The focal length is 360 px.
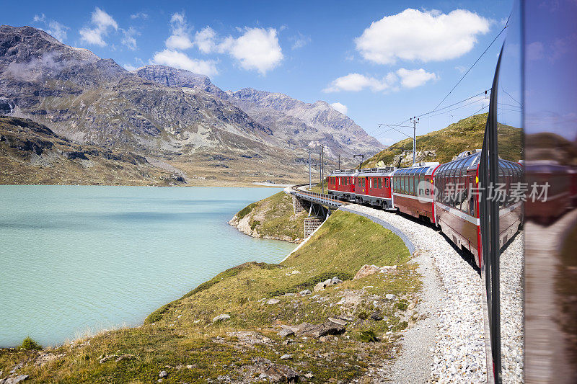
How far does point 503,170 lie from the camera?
112 inches

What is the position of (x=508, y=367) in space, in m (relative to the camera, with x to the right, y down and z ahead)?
(1.53, 1.22, 2.48)

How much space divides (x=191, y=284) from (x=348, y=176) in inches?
1116

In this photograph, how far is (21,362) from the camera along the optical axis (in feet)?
41.3

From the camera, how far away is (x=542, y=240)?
1334 millimetres

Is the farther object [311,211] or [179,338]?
[311,211]

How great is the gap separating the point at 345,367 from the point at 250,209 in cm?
6812

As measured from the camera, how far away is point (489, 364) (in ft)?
20.4

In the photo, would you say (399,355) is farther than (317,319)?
No

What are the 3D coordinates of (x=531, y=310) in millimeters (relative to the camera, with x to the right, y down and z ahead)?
(982, 478, 1449)

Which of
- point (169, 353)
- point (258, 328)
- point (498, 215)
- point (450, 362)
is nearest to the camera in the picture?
point (498, 215)

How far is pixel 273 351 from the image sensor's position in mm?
12391

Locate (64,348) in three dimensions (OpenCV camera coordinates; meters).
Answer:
(-8.42, 5.88, 13.47)

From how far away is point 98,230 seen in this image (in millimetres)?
69312

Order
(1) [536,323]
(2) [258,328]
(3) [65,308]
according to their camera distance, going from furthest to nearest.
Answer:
(3) [65,308], (2) [258,328], (1) [536,323]

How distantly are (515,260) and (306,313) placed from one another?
16.0 meters

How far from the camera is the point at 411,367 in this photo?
10.3 m

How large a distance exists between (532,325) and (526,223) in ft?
1.35

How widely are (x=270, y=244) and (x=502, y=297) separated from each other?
56741mm

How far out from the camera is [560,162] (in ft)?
4.03

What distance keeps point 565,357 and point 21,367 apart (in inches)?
625

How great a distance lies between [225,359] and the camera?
1150cm

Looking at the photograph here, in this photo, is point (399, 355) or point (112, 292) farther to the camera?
point (112, 292)
